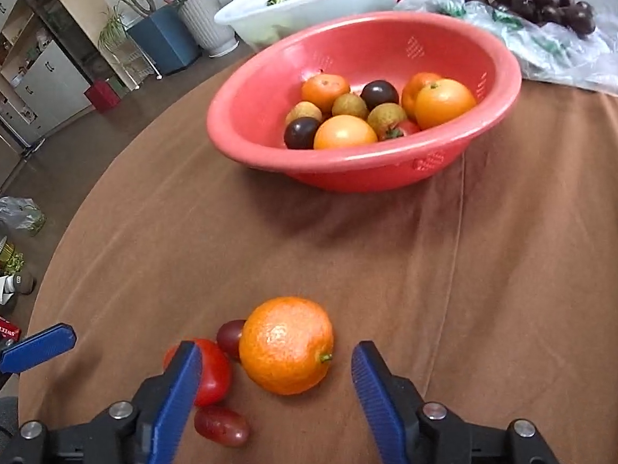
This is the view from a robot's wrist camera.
Q: hey which is further back, the orange fruit at (287, 338) or the red bowl
(A) the orange fruit (B) the red bowl
A: (B)
Q: The orange fruit at (287, 338): how wide?
(A) 6.6 cm (B) 3.7 cm (C) 2.0 cm (D) 1.1 cm
A: (B)
Q: What's the range from the camera to the tomato at (216, 379)?
(A) 2.8 cm (B) 13.5 cm (C) 6.2 cm
A: (B)
